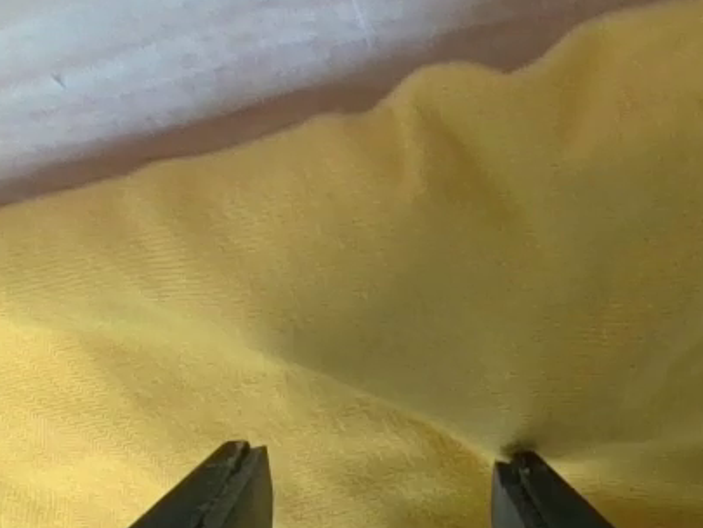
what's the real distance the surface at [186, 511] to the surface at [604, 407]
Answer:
roughly 5.4 centimeters
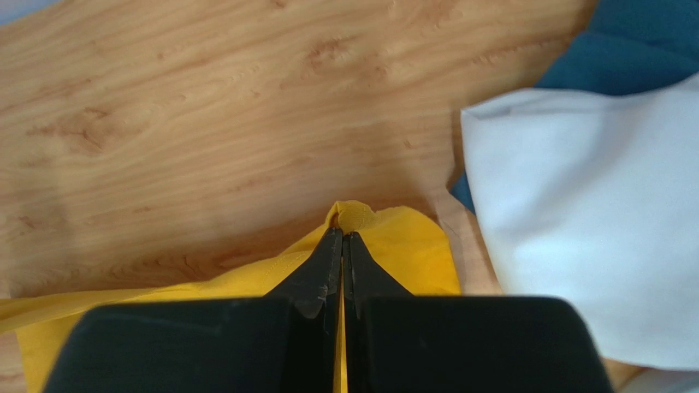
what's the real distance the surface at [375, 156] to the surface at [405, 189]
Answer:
roughly 4.5 centimeters
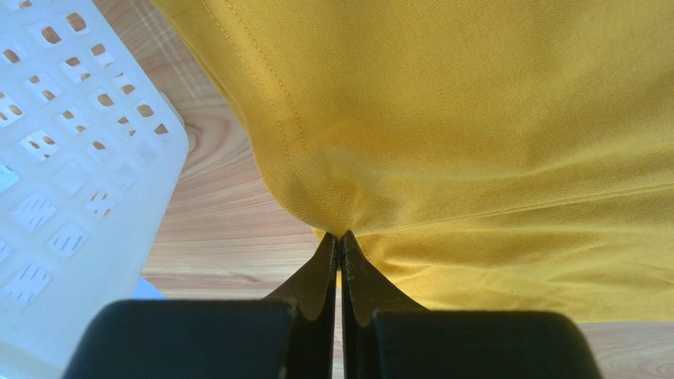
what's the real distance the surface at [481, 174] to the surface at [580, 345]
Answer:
roughly 10.6 centimeters
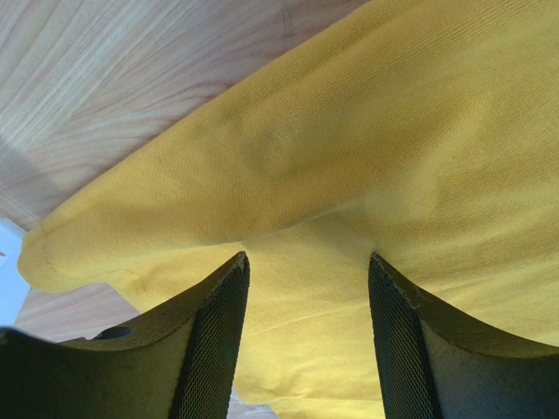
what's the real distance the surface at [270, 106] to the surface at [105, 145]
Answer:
roughly 7.1 centimeters
